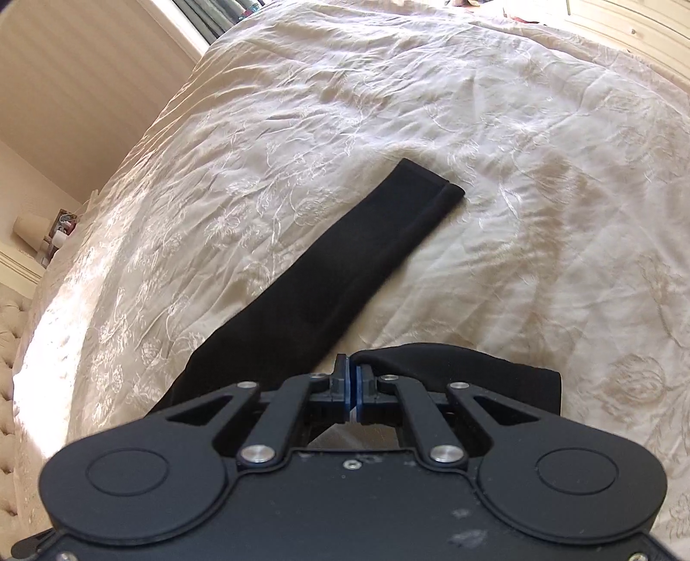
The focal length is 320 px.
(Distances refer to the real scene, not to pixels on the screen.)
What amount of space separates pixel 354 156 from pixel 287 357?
0.807 feet

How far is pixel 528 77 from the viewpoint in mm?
321

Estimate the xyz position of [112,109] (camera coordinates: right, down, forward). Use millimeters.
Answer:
(-1549, -1108, 1390)

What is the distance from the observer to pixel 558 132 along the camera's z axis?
0.264 metres

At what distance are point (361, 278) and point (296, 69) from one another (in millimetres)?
635

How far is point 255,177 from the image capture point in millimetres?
470

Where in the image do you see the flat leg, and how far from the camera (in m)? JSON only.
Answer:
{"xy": [324, 281], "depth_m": 0.310}

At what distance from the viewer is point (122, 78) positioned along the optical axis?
1.255 metres

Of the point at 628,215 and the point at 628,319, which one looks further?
the point at 628,215

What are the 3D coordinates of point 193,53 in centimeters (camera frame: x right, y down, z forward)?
(-93.5, -133.0, 133.3)

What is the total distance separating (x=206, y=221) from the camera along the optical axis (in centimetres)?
46.5

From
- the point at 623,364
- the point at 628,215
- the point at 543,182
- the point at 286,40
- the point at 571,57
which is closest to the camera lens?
the point at 623,364

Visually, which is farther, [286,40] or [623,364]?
[286,40]

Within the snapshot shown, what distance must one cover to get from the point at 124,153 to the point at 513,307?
241.6 centimetres

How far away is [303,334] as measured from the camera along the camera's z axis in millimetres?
296

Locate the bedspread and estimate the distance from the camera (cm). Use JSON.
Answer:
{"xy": [517, 172], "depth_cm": 26.5}

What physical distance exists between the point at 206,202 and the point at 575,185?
524 mm

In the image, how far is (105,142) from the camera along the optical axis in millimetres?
1544

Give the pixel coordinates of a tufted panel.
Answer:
[8,345]

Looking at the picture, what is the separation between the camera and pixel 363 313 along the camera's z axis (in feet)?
0.913

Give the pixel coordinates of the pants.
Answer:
(474, 370)
